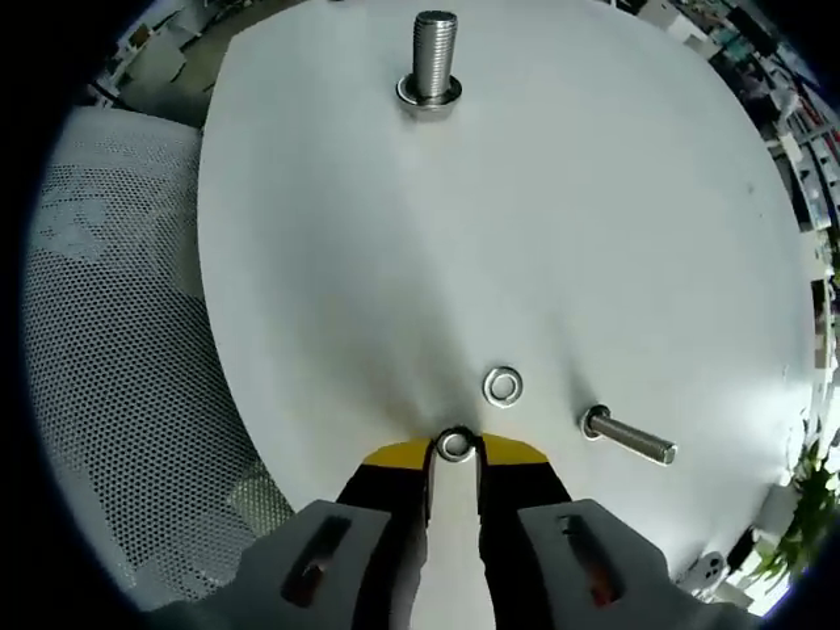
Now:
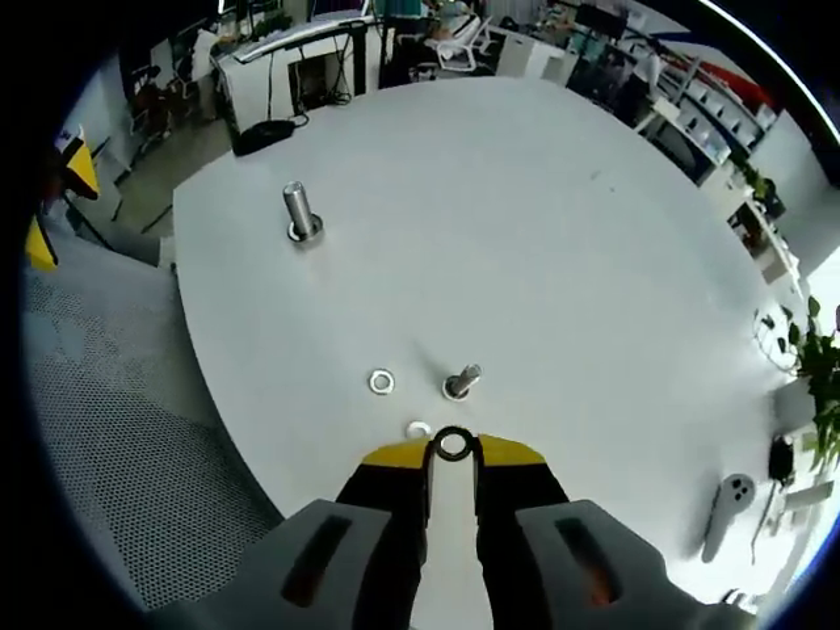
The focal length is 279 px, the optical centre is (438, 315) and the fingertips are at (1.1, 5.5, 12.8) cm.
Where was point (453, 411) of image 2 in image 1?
[576, 449]
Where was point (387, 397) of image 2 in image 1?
[505, 409]
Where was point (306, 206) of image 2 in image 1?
[448, 54]
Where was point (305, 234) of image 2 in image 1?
[428, 97]
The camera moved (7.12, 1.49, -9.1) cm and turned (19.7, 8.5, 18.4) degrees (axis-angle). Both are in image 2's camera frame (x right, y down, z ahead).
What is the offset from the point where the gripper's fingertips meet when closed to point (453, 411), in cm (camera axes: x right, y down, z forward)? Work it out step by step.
In image 1: (576, 449)
Lens distortion: too large to triangulate
Depth by eye ≈ 19.9 cm
Right of the camera ≈ 1.1 cm
Down from the camera ≈ 7.2 cm
From the fingertips = (right, down, depth) − fingertips = (1.1, 7.2, 19.9) − (1.1, 5.5, 12.8) = (0.0, 1.7, 7.1) cm
If I closed now, would that point be between the fingertips? no
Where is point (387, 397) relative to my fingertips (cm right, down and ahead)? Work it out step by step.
In image 1: (505, 409)
Lens distortion: small
Without the rotation = (505, 409) rotated by (-19.7, -8.5, -18.4) degrees = (518, 502)
Disparity in x = 518 − 387 = 131 px
Pixels from centre = 518 − 438 = 80 px
Depth = (focal length × move right − pixels from centre × move ahead) ÷ disparity = (279 × 7.12 − 80 × (-9.1)) ÷ 131 = (1986.48 − (-728)) ÷ 131 = 2714.48 ÷ 131 = 20.7 cm
Right of the camera ≈ -4.0 cm
Down from the camera ≈ 6.4 cm
From the fingertips = (right, down, depth) − fingertips = (-4.0, 6.4, 20.7) − (1.1, 5.5, 12.8) = (-5.1, 0.9, 7.9) cm
If I closed now, would that point be between the fingertips? no
